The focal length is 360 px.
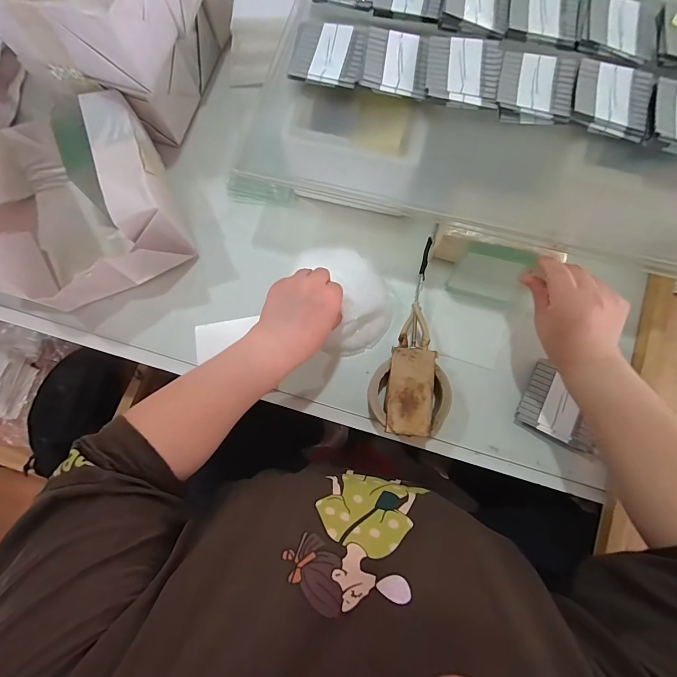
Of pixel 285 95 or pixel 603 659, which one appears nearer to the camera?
pixel 603 659

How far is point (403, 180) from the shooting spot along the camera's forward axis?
1.448ft

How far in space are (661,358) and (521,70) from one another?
381 millimetres

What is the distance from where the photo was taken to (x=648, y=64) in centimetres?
42.2

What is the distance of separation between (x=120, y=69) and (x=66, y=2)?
6.6 cm

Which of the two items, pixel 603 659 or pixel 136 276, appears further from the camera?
pixel 136 276

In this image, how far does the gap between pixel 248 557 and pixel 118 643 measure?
3.07 inches

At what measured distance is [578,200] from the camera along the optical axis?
0.43m

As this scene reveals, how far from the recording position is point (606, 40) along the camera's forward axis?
418 millimetres

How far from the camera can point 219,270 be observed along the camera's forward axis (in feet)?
1.67

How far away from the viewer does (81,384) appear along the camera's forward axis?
0.61 metres

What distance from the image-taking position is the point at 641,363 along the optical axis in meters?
0.44

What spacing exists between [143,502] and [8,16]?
21.89 inches

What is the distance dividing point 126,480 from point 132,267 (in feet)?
0.93

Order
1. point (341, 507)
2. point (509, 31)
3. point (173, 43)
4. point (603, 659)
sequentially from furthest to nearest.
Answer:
1. point (173, 43)
2. point (509, 31)
3. point (341, 507)
4. point (603, 659)

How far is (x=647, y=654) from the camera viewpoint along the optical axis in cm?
22.8

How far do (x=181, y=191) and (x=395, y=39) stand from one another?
35.3 centimetres

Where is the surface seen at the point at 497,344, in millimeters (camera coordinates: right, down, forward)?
(207, 8, 470)

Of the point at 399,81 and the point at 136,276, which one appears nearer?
the point at 399,81

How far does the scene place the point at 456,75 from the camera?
405mm

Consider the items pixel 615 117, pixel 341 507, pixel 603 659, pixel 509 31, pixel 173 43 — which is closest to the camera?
pixel 603 659

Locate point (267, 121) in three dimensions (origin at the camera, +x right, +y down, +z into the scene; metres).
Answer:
(-0.083, -0.253, 0.421)

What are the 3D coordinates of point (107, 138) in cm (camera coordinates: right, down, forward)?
(-28.6, -24.7, 44.8)
